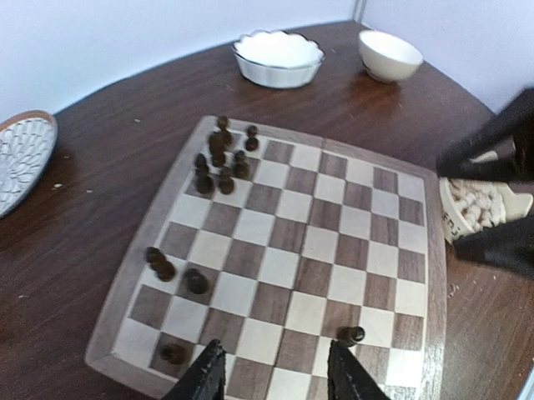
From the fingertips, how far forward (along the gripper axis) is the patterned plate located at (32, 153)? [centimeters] 22.9 centimeters forward.
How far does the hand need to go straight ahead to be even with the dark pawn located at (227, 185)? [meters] About 0.173 meters along the axis.
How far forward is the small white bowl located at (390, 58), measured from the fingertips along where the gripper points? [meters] The small white bowl located at (390, 58): 0.375 meters.
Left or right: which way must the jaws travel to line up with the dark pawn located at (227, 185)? My answer: left.
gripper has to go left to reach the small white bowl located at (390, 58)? Nope
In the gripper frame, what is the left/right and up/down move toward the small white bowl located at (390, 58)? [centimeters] It's 17.5 centimeters right and 14.6 centimeters up in the gripper's frame.
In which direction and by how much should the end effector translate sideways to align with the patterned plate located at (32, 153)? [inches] I'd say 13.7 inches left.
